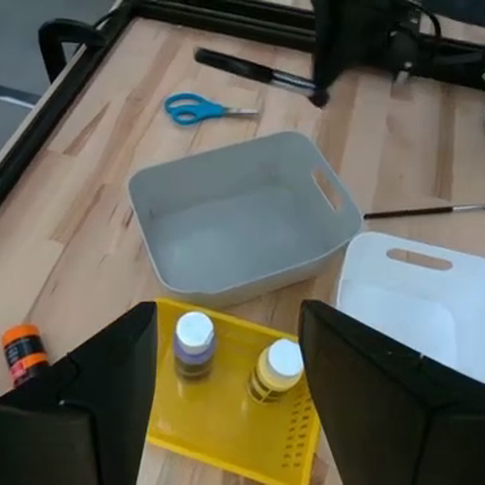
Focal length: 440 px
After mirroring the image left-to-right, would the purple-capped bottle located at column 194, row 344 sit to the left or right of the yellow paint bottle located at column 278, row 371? Right
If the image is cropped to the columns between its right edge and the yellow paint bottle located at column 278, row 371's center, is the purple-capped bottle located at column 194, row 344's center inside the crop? No
